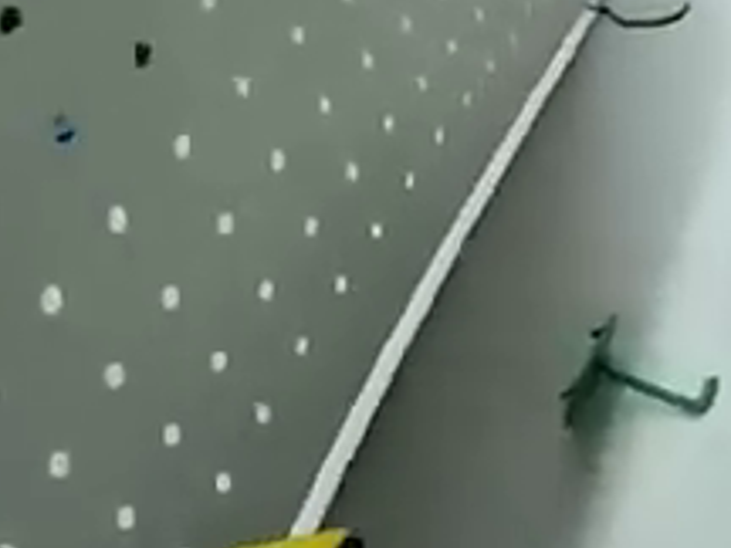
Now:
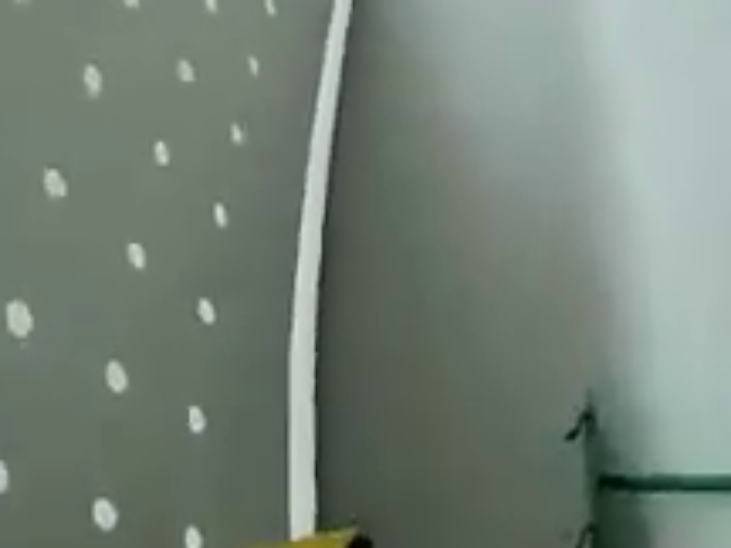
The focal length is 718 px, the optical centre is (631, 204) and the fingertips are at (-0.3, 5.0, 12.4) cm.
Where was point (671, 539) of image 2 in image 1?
[625, 419]
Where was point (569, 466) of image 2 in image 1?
[582, 349]
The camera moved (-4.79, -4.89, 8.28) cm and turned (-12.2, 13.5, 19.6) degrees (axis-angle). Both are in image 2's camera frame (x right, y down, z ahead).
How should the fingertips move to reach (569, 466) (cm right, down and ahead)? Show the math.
Match in image 1: (582, 349)
Lens distortion: small
Without the rotation = (582, 349) rotated by (12.2, -13.5, -19.6) degrees = (439, 236)
Disparity in y = 236 - 466 = -230 px
Pixels from centre = 236 - 204 = 32 px
Depth = (focal length * move down - pixels from centre * move ahead) / disparity = (718 * (-4.89) - 32 * 8.28) / (-230) = (-3511.02 - 264.96) / (-230) = -3775.98 / (-230) = 16.4 cm
Right of the camera ≈ -1.5 cm
Down from the camera ≈ 6.3 cm
From the fingertips = (right, down, depth) - fingertips = (-1.5, 6.3, 16.4) - (-0.3, 5.0, 12.4) = (-1.2, 1.3, 4.0) cm
Between the fingers? no
